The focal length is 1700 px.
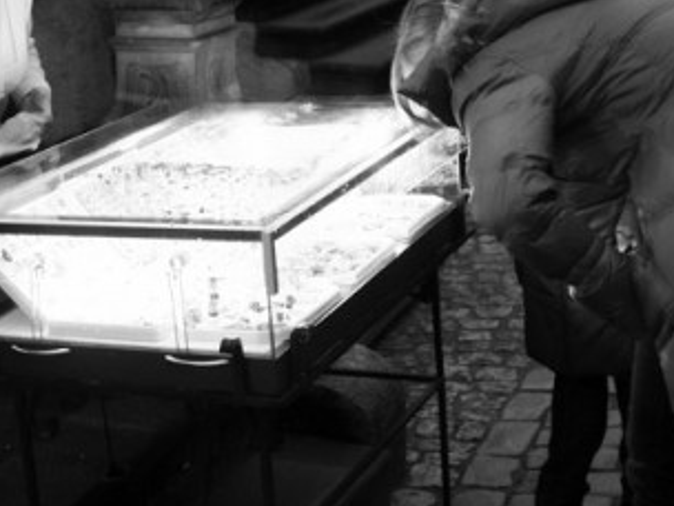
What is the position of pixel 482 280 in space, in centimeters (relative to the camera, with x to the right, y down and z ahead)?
(63, 12, 741)

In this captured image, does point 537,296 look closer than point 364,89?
Yes

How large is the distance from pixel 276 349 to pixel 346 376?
5.13 feet

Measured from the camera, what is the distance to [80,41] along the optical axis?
27.1 feet

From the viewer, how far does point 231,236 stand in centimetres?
330

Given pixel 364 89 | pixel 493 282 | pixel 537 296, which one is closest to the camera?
pixel 537 296

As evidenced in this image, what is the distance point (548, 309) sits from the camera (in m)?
4.33

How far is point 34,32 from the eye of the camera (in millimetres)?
7792

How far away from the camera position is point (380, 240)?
158 inches

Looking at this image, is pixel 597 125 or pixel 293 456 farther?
pixel 293 456

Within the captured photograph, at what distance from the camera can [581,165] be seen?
3.37 metres

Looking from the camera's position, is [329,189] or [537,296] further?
[537,296]

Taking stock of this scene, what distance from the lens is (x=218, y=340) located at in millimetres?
3496

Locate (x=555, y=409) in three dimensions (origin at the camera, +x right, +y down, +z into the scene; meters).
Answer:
(0.57, 0.41, 4.50)

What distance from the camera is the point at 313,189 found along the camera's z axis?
367 centimetres

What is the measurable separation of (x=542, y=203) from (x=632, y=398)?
0.60m

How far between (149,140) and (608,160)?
4.99 ft

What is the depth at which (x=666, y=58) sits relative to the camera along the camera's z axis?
3.33 metres

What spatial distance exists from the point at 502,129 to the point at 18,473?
5.58 feet

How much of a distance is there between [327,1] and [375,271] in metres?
6.61

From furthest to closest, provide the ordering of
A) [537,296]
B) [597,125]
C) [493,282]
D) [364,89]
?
[364,89] → [493,282] → [537,296] → [597,125]

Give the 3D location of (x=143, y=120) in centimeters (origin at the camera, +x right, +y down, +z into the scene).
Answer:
(-54, -37, 471)

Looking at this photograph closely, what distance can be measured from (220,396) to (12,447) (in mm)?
1099
